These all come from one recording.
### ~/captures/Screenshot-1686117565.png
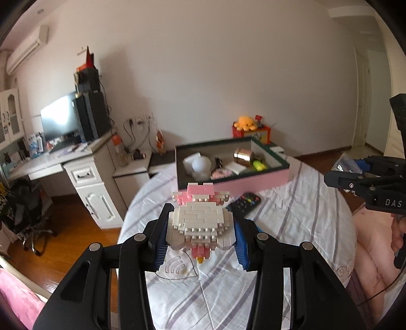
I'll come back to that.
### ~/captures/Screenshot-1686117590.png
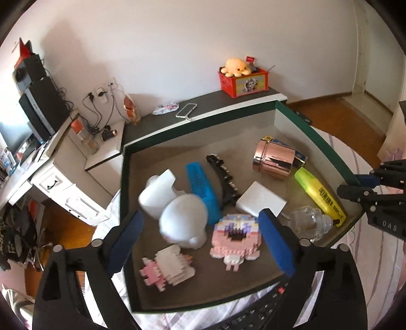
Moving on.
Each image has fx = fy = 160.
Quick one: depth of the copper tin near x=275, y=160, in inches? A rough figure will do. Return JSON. {"result_in": 7}
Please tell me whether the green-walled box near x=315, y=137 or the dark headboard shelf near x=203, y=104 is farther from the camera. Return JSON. {"result": "dark headboard shelf"}
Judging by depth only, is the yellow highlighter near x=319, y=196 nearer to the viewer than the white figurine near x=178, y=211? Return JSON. {"result": false}
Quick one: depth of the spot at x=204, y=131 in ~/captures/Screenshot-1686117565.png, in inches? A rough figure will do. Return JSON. {"result_in": 57}
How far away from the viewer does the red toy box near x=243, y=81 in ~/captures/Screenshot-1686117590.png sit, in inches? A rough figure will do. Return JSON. {"result_in": 36}
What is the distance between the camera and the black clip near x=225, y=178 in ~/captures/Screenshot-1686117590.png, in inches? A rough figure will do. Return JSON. {"result_in": 8}
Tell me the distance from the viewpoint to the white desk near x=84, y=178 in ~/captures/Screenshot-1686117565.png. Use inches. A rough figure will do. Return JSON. {"result_in": 35}
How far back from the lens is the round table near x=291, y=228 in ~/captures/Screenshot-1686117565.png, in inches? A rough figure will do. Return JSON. {"result_in": 10}
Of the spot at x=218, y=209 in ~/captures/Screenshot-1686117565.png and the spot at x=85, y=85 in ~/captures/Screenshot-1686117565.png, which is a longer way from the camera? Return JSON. {"result": "spot at x=85, y=85 in ~/captures/Screenshot-1686117565.png"}
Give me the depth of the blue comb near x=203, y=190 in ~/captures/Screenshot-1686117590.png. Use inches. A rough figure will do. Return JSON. {"result_in": 8}
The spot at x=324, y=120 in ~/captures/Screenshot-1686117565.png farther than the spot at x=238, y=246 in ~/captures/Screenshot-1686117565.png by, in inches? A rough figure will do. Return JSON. {"result_in": 60}
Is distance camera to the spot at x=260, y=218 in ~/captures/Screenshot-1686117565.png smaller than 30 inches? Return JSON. {"result": true}
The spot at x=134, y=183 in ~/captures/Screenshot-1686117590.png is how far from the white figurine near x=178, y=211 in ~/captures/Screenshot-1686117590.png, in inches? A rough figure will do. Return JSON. {"result_in": 4}
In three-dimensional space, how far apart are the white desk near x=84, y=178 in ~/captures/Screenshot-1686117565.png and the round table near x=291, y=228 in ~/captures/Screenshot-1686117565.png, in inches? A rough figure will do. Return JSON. {"result_in": 46}
